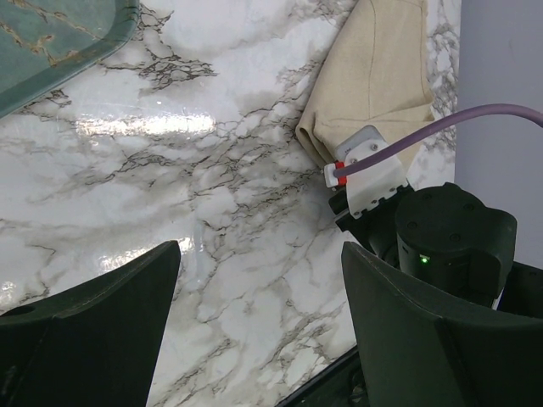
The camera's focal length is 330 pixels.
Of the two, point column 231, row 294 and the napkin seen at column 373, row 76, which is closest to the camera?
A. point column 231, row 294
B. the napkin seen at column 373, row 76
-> A
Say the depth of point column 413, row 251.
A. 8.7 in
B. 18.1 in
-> A
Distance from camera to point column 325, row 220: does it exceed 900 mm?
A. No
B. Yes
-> A
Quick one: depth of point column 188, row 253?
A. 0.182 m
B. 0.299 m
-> B
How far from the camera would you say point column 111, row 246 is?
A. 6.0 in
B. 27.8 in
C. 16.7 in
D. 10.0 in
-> D
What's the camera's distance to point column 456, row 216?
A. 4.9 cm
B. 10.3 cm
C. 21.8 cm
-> C
